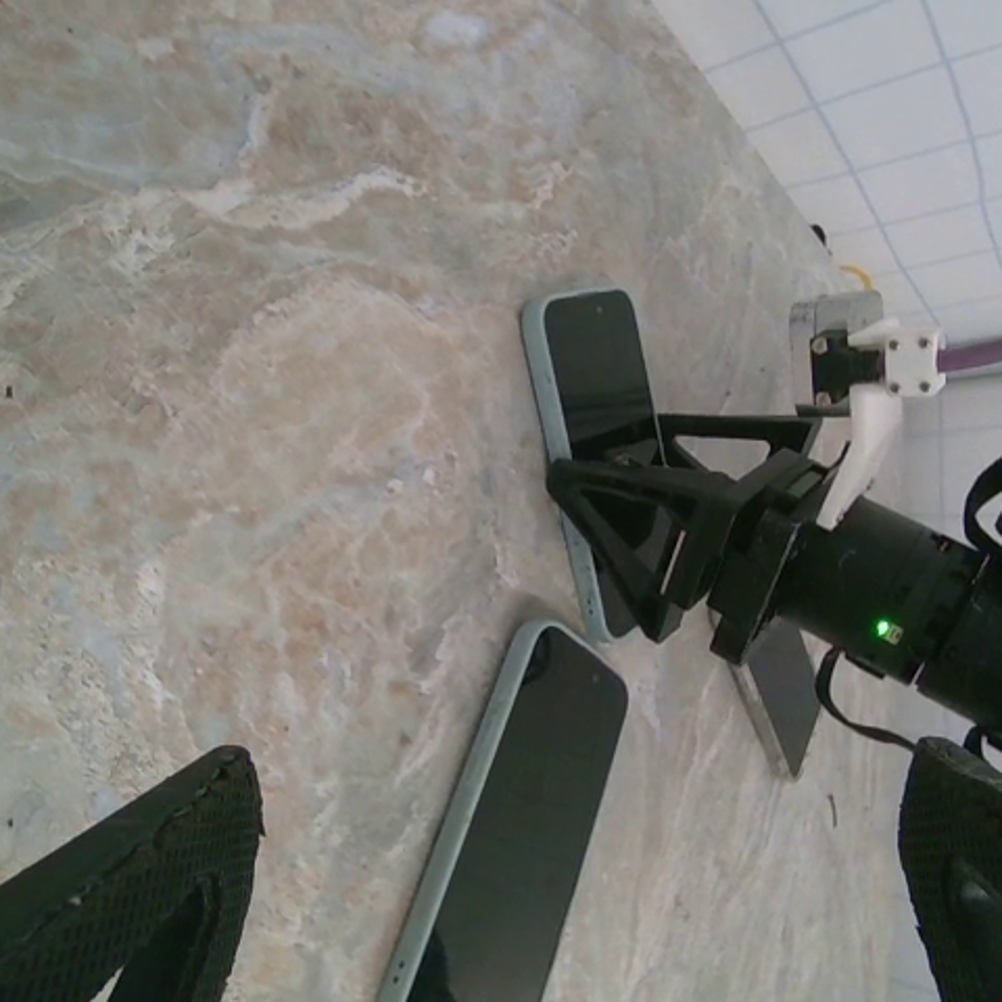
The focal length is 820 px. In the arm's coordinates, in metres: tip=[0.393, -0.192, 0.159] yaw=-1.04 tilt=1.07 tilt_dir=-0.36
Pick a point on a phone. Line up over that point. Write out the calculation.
Phone: pixel (491, 907)
Going straight down, the gripper lands at: (35, 697)
Offset right in the picture ≈ 0.142 m
Offset up in the picture ≈ -0.084 m
Picture right, in the arm's axes = (cos(yaw), sin(yaw)) = (cos(-1.04), sin(-1.04)) = (0.506, -0.862)
Picture up, in the arm's axes = (-sin(yaw), cos(yaw)) = (0.862, 0.506)
Move = offset right × picture right + offset up × picture up = 0.142 × (0.506, -0.862) + (-0.084) × (0.862, 0.506) = (-0.001, -0.165) m
New position = tip + move = (0.393, -0.192) + (-0.001, -0.165) = (0.392, -0.357) m
Distance to move = √((-0.001)² + (-0.165)²) = 0.165 m
Lined up already (within 0.02 m)? 0.165 ≥ 0.02, so no
